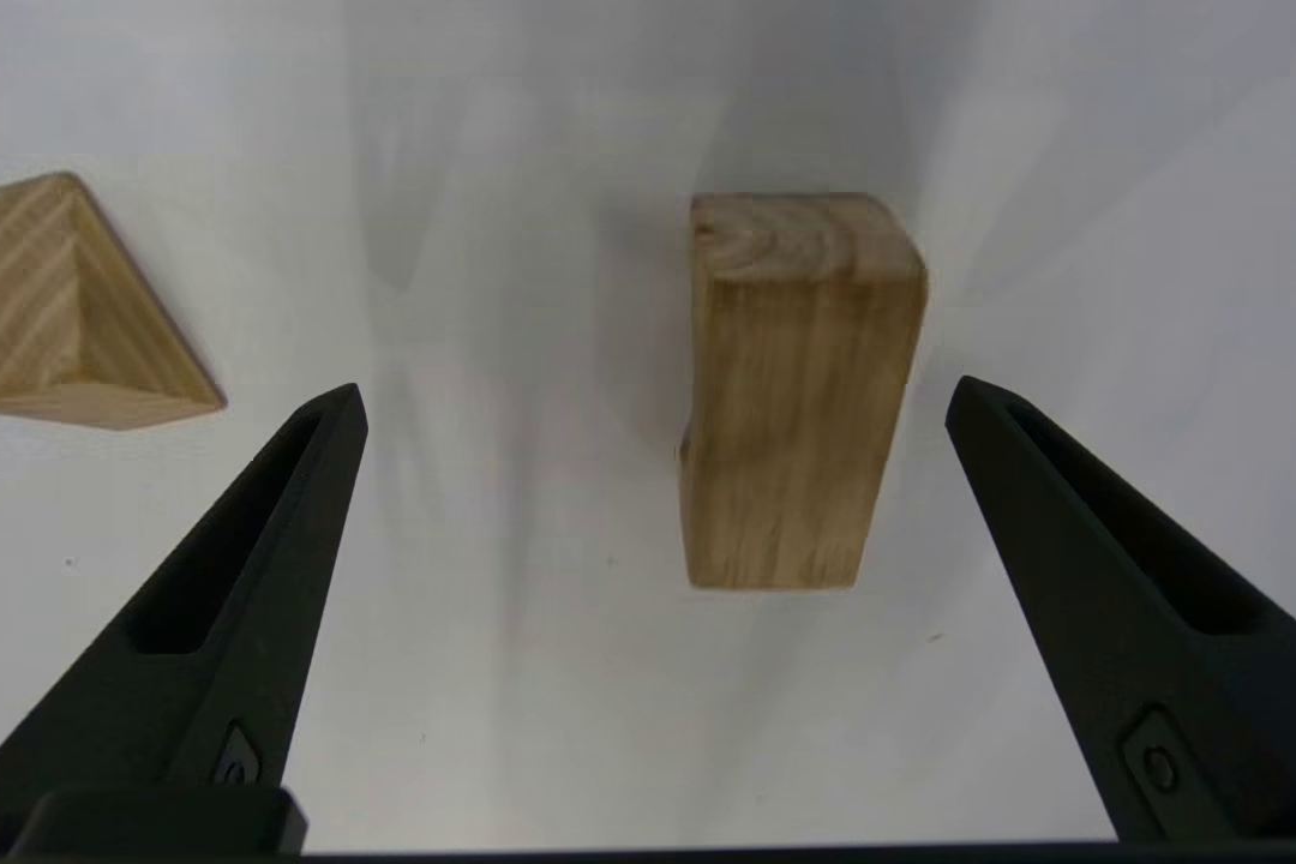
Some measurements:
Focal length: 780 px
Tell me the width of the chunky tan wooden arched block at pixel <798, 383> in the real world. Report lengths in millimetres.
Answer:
Probably around 30 millimetres.
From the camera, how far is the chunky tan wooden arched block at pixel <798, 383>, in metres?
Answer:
It's roughly 0.108 metres from the lens.
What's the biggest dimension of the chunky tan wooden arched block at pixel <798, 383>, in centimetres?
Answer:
It comes to about 6.6 centimetres.
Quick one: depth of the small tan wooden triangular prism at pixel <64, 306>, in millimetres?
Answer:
It's 121 millimetres away.
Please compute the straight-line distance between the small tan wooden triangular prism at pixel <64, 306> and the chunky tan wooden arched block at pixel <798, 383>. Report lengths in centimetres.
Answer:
Approximately 11.4 centimetres.
